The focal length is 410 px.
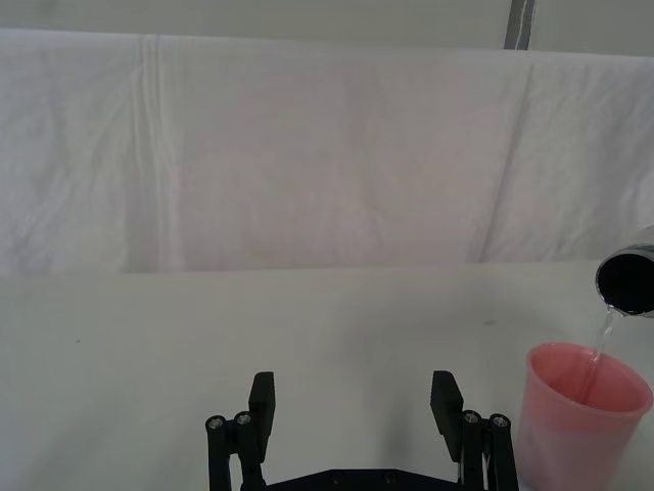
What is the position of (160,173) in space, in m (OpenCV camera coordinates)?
(-0.230, -0.098, 0.549)

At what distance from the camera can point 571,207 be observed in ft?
2.151

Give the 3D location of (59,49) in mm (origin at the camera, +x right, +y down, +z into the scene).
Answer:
(-318, -230, 471)

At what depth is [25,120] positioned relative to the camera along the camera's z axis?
19.59 inches

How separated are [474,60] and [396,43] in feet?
0.406

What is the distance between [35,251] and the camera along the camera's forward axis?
22.53 inches

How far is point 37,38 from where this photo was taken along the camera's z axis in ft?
1.525

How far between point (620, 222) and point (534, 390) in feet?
1.866

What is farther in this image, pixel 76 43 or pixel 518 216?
pixel 518 216

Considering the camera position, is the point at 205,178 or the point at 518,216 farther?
the point at 518,216

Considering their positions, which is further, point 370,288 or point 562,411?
point 370,288

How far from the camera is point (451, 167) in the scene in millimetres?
597

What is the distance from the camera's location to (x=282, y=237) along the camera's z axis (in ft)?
2.010

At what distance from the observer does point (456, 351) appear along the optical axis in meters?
0.418

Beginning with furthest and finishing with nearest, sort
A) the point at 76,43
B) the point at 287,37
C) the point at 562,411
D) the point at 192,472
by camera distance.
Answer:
the point at 287,37 > the point at 76,43 > the point at 192,472 > the point at 562,411

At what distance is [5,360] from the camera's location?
39.1cm

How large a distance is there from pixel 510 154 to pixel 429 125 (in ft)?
0.456

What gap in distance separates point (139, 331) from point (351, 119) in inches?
14.59

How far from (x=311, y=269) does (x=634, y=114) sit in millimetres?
534

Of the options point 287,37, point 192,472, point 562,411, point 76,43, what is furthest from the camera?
point 287,37

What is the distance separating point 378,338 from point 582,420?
224 millimetres

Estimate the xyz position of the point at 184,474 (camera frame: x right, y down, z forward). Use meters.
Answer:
(-0.103, 0.161, 0.284)

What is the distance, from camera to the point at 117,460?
29.2 centimetres
